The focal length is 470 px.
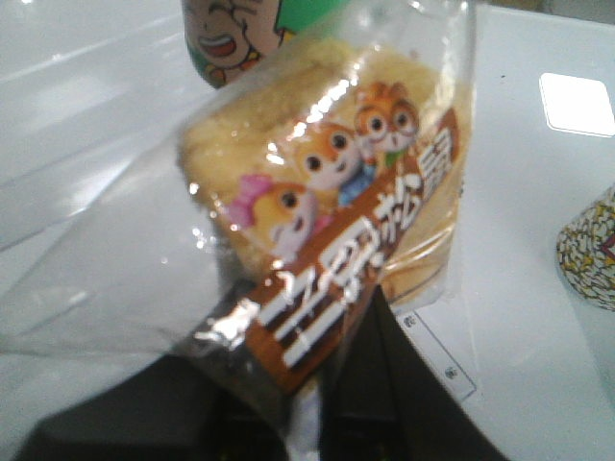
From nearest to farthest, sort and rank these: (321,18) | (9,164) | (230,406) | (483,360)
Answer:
(230,406)
(321,18)
(483,360)
(9,164)

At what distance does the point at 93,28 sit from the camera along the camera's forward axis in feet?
1.58

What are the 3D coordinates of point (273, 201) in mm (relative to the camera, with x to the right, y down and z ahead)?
(-8, -2, 103)

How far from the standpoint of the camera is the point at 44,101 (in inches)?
17.02

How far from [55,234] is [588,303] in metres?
0.44

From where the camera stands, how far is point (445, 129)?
12.7cm

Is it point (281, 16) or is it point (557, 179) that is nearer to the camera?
point (281, 16)

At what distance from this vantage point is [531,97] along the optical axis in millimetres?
506

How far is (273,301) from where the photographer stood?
90 millimetres

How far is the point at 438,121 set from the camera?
0.13 meters

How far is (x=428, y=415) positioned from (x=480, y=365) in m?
0.32

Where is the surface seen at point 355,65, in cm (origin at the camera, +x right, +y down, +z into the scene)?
(1.3, -4.1, 13.3)

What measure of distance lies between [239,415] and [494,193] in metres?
0.41

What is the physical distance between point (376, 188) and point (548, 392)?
0.33m

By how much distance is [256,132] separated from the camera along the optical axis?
0.12 m

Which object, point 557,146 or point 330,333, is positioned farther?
point 557,146

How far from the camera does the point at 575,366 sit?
1.219 ft

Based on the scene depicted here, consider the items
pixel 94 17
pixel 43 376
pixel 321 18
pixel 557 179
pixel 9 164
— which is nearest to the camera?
pixel 321 18

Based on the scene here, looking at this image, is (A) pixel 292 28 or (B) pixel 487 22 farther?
(B) pixel 487 22

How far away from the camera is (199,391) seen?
0.07m

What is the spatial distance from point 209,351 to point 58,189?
14.22 inches

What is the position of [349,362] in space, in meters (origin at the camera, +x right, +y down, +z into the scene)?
(0.007, 0.027, 0.083)

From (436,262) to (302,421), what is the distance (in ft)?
0.28
